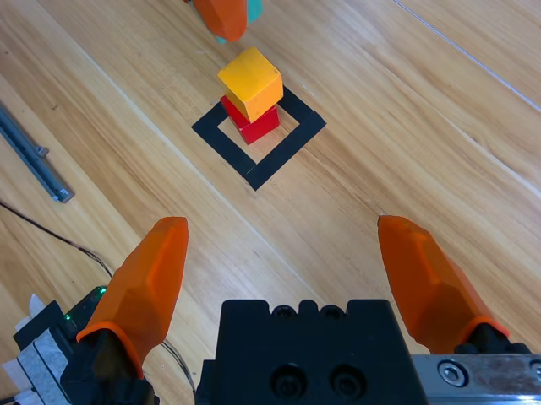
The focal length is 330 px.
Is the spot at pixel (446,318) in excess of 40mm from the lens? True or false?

True.

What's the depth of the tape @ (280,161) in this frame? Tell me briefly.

The camera is 342mm from the tape @ (280,161).

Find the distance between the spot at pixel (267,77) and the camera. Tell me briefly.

Approximately 272mm.

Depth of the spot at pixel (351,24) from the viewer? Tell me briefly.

It's roughly 360mm from the lens.

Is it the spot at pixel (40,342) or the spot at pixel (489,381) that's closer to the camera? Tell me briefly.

The spot at pixel (489,381) is nearer.

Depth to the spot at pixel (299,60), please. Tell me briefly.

Maybe 359mm.

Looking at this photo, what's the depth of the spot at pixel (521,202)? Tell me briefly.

About 311mm.

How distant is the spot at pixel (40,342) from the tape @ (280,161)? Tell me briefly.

Looks like 295mm.

